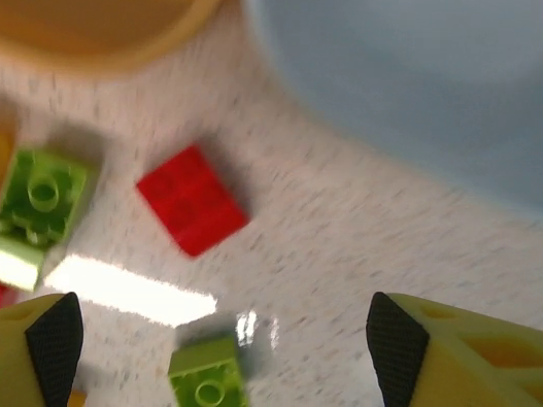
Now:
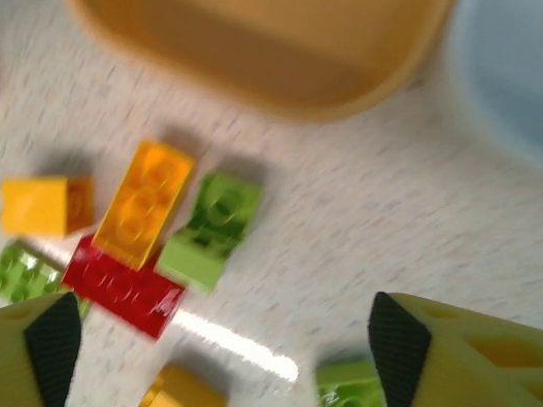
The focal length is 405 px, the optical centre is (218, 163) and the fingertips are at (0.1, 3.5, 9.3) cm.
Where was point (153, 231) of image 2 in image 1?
out of view
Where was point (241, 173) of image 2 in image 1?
[71, 142]
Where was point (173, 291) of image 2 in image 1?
out of view
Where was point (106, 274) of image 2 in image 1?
out of view
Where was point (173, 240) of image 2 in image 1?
out of view
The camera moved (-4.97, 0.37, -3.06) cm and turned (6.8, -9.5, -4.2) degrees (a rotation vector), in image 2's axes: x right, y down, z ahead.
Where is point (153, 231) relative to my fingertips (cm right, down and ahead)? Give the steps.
Same point in image 1: out of view, so can't triangulate
Depth ≈ 21.9 cm
Right of the camera = (x − centre x) × depth ÷ focal length = (153 − 218) × 21.9 ÷ 405 = -3.5 cm
Down from the camera = (y − centre y) × depth ÷ focal length = (231 − 163) × 21.9 ÷ 405 = 3.7 cm
From the fingertips = (right, down, depth) − fingertips = (-3.5, 3.7, 21.9) − (0.1, 3.5, 9.3) = (-3.6, 0.2, 12.6) cm
Would closing now pinch that exact spot? no
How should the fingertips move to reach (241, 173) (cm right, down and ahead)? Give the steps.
Same point in image 1: (71, 142)
Lens distortion: small
Without the rotation = (71, 142) rotated by (-6.8, 9.5, 4.2) degrees = (143, 182)
Disparity in x = 143 − 241 = -98 px
Pixels from centre = 143 − 218 = -75 px
Depth = (focal length × move right − pixels from centre × move ahead) ÷ disparity = (405 × (-4.97) − (-75) × (-3.06)) ÷ (-98) = (-2012.85 − 229.5) ÷ (-98) = -2242.35 ÷ (-98) = 22.9 cm
Right of the camera = (x − centre x) × depth ÷ focal length = (241 − 218) × 22.9 ÷ 405 = 1.3 cm
Down from the camera = (y − centre y) × depth ÷ focal length = (173 − 163) × 22.9 ÷ 405 = 0.6 cm
From the fingertips = (right, down, depth) − fingertips = (1.3, 0.6, 22.9) − (0.1, 3.5, 9.3) = (1.2, -2.9, 13.6) cm
Would closing now pinch that exact spot? no
